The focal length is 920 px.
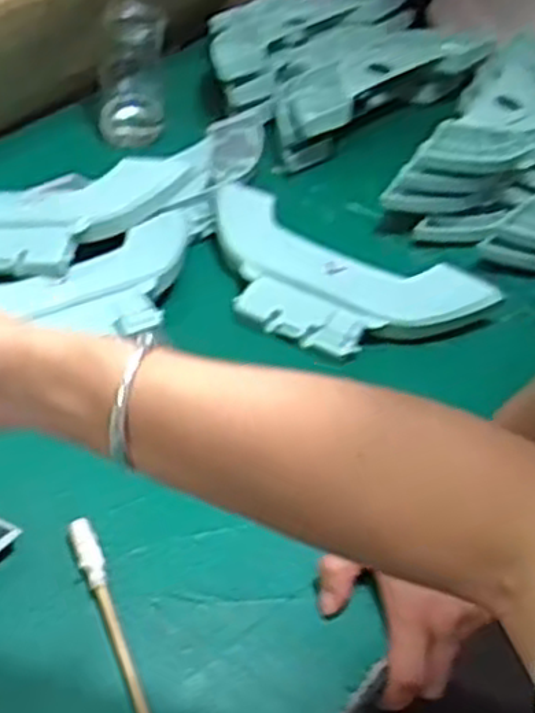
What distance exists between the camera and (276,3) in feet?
3.132

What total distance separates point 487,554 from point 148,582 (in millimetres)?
282

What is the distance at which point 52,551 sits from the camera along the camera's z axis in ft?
1.832

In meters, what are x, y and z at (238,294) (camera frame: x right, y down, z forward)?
(-0.024, -0.049, 0.741)

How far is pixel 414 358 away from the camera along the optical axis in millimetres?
736

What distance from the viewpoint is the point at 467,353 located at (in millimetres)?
752

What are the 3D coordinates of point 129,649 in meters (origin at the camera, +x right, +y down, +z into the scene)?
(-0.079, 0.169, 0.515)

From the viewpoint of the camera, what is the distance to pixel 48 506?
585 millimetres

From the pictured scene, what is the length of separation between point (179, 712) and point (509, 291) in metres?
0.435

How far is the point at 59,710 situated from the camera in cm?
48.9

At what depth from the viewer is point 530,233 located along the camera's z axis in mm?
773

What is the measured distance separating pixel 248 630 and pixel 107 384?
22.9cm

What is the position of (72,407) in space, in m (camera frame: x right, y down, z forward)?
(-0.082, 0.022, 0.381)

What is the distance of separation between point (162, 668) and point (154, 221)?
1.178ft

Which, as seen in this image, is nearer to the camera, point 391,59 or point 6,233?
point 6,233

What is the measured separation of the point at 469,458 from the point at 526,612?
0.186 feet

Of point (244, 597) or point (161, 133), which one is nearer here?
point (244, 597)

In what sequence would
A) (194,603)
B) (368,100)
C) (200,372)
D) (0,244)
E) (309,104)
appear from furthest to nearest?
(368,100) > (309,104) > (0,244) > (194,603) > (200,372)

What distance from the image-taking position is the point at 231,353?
0.714 meters

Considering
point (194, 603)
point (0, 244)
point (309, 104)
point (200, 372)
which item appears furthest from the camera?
point (309, 104)

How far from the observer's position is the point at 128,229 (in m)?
0.722

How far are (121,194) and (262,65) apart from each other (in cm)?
22.2
